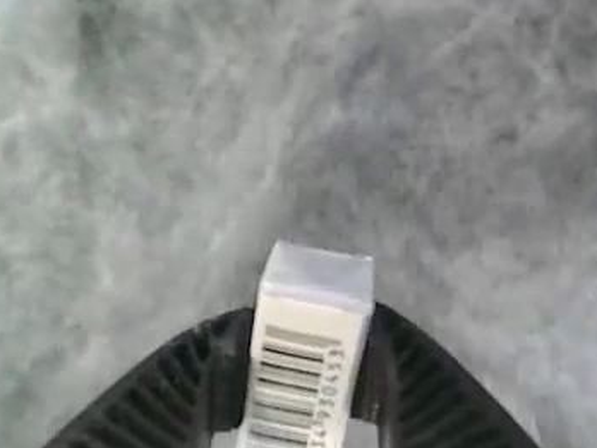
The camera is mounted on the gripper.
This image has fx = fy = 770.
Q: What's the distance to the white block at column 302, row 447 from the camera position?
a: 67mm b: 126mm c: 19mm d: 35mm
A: b
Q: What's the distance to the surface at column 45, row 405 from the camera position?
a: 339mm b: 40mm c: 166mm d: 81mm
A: c
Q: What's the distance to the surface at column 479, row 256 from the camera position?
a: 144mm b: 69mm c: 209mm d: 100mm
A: a
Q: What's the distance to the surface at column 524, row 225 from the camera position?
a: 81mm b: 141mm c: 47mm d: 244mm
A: b
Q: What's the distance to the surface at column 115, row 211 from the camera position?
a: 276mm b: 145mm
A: b
